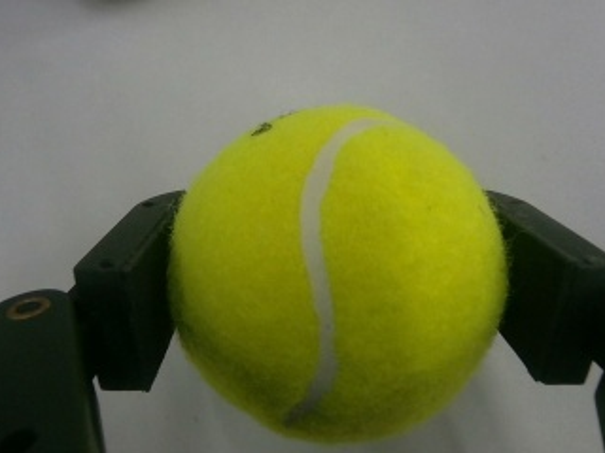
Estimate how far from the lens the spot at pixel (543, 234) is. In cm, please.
7.9 cm

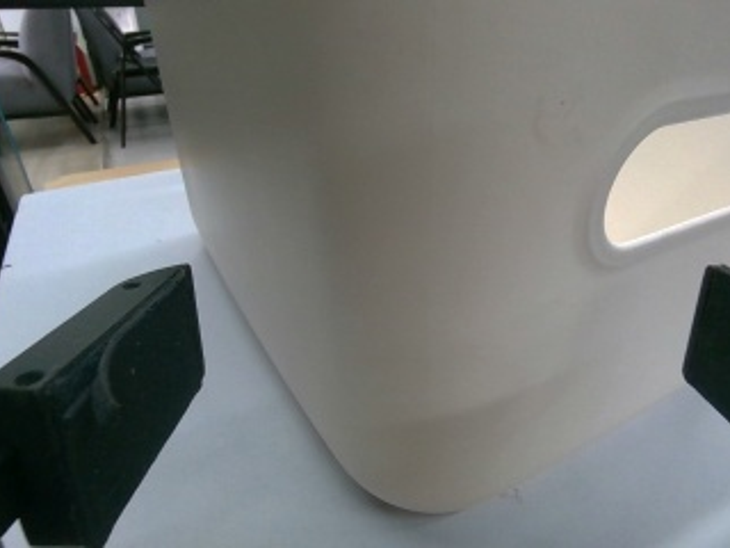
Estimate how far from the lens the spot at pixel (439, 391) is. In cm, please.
12.4 cm

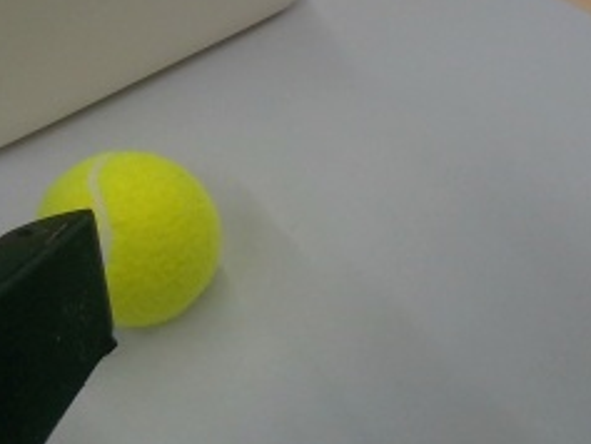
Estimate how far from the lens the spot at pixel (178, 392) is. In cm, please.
20.8 cm

